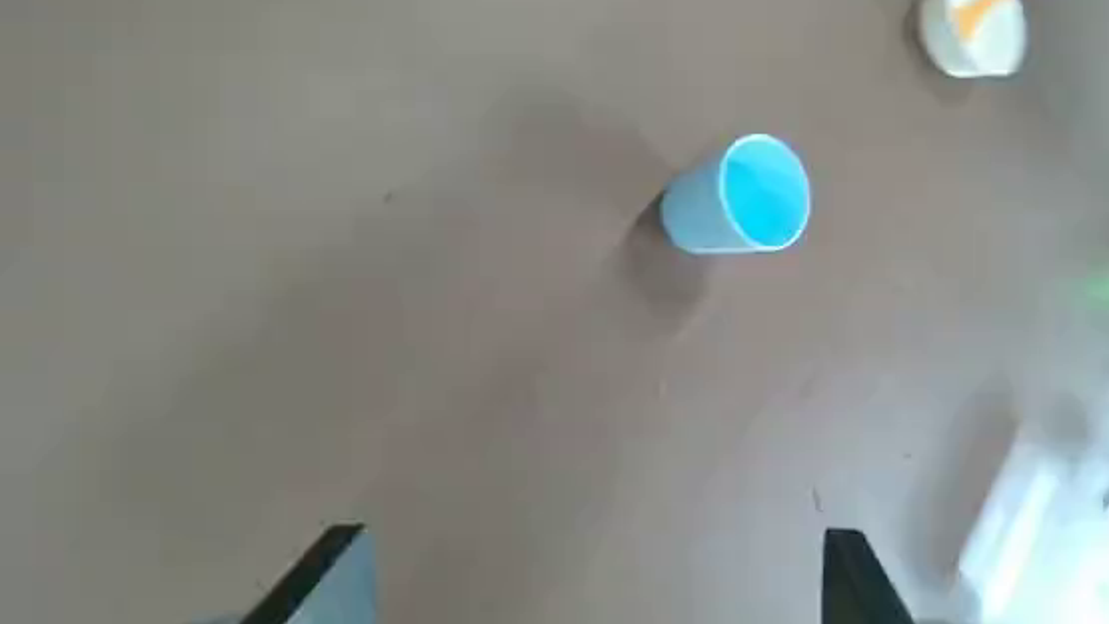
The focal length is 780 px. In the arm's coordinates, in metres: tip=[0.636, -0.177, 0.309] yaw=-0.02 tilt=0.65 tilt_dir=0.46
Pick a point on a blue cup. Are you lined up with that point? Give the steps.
Blue cup: at (770, 199)
Going straight down, the gripper lands at: (312, 458)
Error right in the image ~ 0.277 m
Error up in the image ~ 0.172 m
Image right, in the arm's axes = (cos(yaw), sin(yaw)) = (cos(-0.02), sin(-0.02)) = (1.000, -0.020)
Image up, in the arm's axes = (-sin(yaw), cos(yaw)) = (0.020, 1.000)
Move = error right * image right + error up * image up = 0.277 * (1.000, -0.020) + 0.172 * (0.020, 1.000) = (0.280, 0.166) m
Target = tip + move = (0.636, -0.177) + (0.280, 0.166) = (0.916, -0.011) m
Length of the move = sqrt(0.280**2 + 0.166**2) = 0.326 m
Lined up (within 0.02 m)? 0.326 >= 0.02, so no
